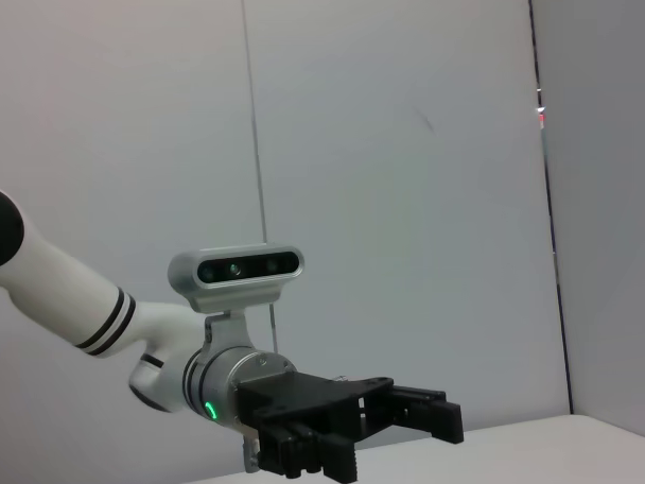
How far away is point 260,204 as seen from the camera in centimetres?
88.7

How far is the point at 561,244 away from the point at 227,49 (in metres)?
0.56

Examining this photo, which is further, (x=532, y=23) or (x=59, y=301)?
(x=532, y=23)

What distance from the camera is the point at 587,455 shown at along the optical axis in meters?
0.80

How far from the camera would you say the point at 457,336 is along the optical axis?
0.95 meters

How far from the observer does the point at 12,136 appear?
820mm

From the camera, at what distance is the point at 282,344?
0.89 meters

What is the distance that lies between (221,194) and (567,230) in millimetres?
506

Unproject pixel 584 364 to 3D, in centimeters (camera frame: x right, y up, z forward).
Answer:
(38.2, -17.9, 93.9)

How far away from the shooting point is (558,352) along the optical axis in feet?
3.20

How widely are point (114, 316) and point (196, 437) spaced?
0.38m

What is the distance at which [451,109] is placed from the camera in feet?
3.12

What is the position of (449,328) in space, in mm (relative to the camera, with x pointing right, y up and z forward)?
(187, -128, 945)

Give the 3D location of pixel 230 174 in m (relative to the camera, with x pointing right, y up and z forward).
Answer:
(-0.125, 0.092, 0.879)

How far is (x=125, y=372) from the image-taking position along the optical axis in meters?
0.84

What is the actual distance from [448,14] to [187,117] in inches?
16.24

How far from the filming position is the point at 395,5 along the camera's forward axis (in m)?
0.93

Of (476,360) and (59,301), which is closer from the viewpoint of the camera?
(59,301)

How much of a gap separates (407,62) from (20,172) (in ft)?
1.79

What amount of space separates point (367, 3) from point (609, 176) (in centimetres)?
41.3
